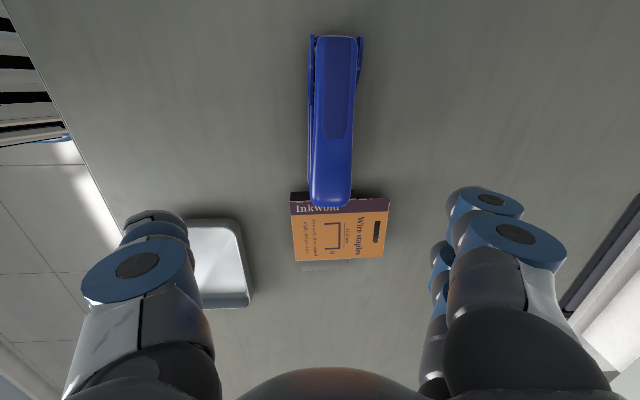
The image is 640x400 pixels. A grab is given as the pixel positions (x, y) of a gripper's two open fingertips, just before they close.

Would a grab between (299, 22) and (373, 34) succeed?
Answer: No

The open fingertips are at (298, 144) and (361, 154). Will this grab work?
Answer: Yes

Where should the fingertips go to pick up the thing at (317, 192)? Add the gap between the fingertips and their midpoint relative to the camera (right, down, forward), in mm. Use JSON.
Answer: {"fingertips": [[298, 122], [363, 125]], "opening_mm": 50, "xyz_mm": [9, -58, 176]}

